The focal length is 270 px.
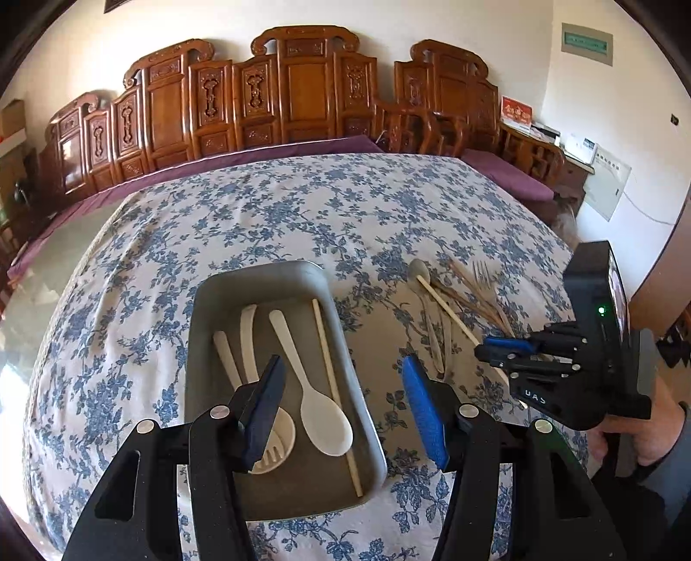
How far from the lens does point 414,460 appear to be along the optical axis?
0.550 ft

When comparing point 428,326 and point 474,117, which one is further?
point 474,117

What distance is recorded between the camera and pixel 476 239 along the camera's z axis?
0.393 m

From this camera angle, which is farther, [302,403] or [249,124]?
[249,124]

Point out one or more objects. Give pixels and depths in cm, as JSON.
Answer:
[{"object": "grey metal tray", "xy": [259, 280], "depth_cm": 25.1}]

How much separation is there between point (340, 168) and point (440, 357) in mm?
484

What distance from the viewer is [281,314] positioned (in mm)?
258

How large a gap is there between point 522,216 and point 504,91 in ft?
4.784

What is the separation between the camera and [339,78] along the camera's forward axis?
3.362 feet

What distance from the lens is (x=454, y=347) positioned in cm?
24.7

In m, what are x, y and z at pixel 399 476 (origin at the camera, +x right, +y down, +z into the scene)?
(0.041, 0.148, 0.159)

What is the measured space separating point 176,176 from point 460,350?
3.851 feet

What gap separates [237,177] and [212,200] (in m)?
0.109

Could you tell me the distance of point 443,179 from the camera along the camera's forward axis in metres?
0.574

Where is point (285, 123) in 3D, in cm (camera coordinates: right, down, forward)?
(-28.3, -75.4, 108.9)

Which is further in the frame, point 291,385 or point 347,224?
point 347,224

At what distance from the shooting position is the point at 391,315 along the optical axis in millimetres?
273

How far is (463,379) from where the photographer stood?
22.1cm
